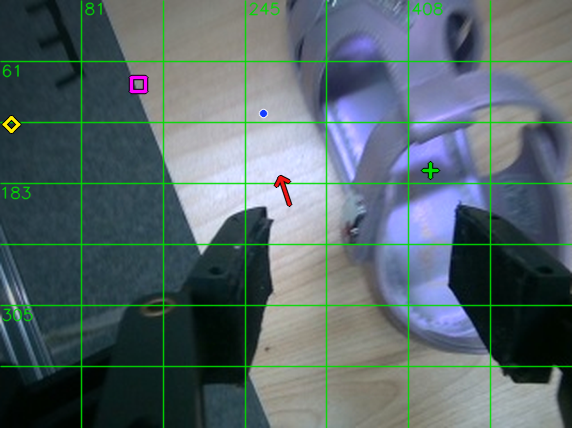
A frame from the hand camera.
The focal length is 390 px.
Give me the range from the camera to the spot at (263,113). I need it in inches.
6.8
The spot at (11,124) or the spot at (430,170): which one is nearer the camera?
spot at (430,170)
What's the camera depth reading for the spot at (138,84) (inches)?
7.2
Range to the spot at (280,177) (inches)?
6.7
